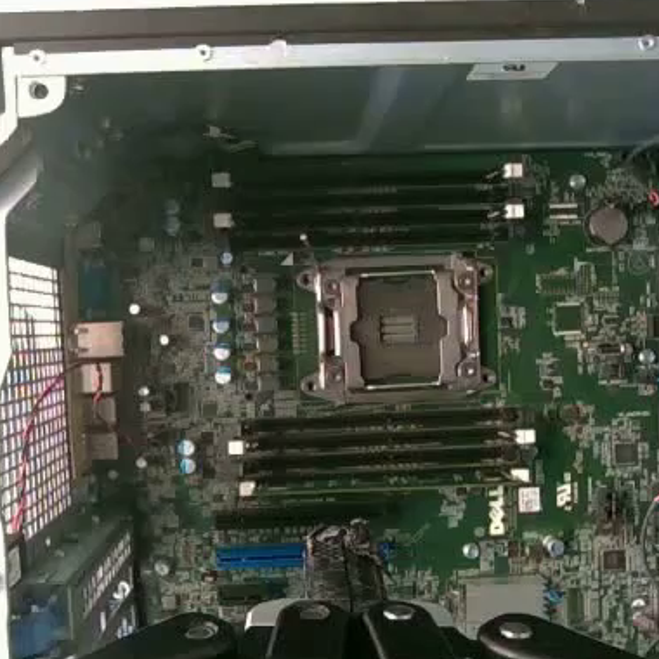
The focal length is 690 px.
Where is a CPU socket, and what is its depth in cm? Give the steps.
Position in the image: (396, 314)
Edge pixels: (318, 332), (478, 325)
Span in pixels = √((478 − 318)² + (332 − 325)²) = 160 px
Physical span ≈ 8.3 cm
Distance from the camera = focal length × physical span ÷ span in pixels = 690 × 8.3 ÷ 160 = 35.8 cm
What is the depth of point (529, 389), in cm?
36.4
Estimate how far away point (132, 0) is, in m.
0.206
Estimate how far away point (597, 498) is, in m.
0.367
